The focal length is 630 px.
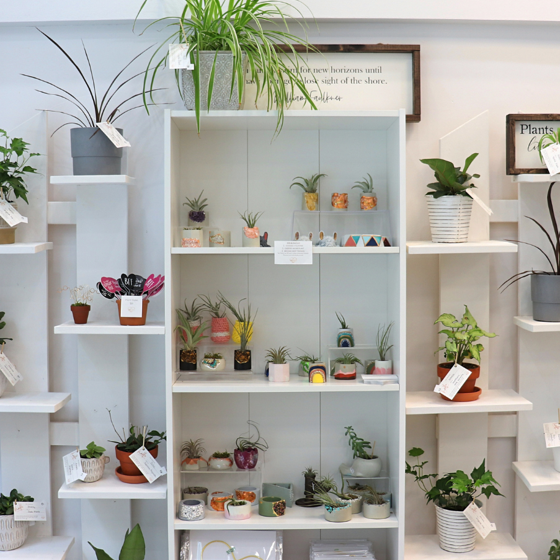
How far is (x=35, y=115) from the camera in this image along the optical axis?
2272mm

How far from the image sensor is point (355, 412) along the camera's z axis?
2313 millimetres

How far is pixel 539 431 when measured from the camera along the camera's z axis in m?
2.32

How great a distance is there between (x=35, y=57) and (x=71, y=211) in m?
0.56

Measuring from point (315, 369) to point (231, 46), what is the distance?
1046 millimetres

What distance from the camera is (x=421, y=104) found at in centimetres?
229

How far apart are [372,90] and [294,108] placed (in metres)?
0.28

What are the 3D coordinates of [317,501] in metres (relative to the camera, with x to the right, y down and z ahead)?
(0.13, 0.77, 2.19)

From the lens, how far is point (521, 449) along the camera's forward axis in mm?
2319

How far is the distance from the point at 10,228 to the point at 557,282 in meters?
1.87

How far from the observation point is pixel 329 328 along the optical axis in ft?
7.52

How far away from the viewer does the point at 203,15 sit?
2017mm

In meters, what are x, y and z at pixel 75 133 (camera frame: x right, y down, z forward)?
(-0.68, -0.48, 2.11)

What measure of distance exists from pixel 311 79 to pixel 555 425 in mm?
1463

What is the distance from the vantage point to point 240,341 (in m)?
2.20

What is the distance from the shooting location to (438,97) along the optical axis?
90.1 inches

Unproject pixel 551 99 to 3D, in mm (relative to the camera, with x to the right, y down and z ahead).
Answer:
(980, -651, 2308)

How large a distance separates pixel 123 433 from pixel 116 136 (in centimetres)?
104
